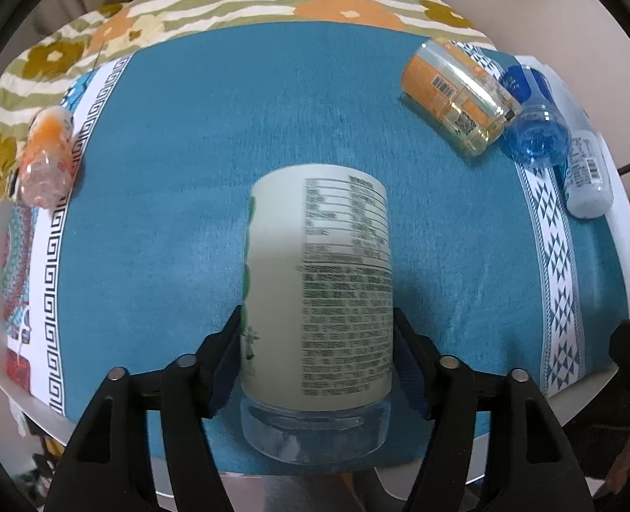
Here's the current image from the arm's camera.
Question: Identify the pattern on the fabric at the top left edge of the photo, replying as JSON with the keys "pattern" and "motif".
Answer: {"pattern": "wavy stripes", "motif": "flowers"}

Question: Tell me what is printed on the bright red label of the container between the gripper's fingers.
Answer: The label on that container is white rather than red, and its small print is too blurry to read.

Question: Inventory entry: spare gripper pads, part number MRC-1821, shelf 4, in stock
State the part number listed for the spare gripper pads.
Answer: The part number for the spare gripper pads is MRC-1821.

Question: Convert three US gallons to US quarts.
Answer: 12 US quarts

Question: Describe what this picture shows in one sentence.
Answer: A black two-fingered gripper is positioned around a white-labelled clear container on a blue cloth with patterned borders, with several other small bottles and containers lying near the edges.

Question: Camera-wise, the point @ <317, 281> or the point at <167, 337>, which is closer?
Answer: point @ <317, 281>

